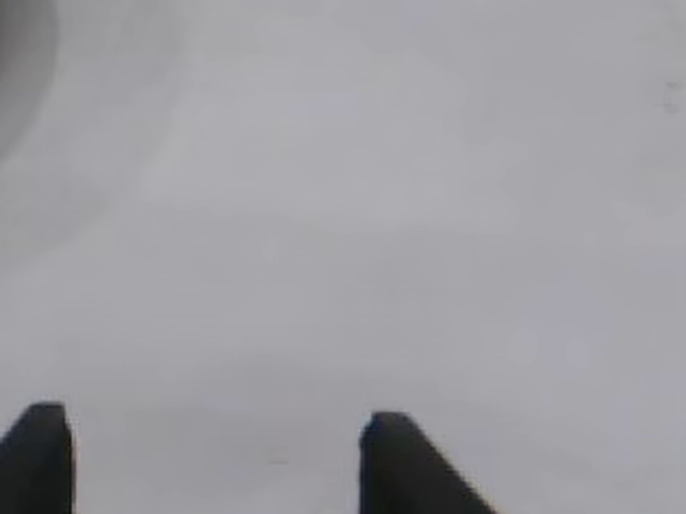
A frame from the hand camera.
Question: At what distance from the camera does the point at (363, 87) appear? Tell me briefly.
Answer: The point at (363, 87) is at a depth of 349 mm.

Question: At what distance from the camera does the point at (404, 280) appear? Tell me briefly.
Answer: The point at (404, 280) is at a depth of 312 mm.

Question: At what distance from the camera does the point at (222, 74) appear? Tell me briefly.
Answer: The point at (222, 74) is at a depth of 351 mm.

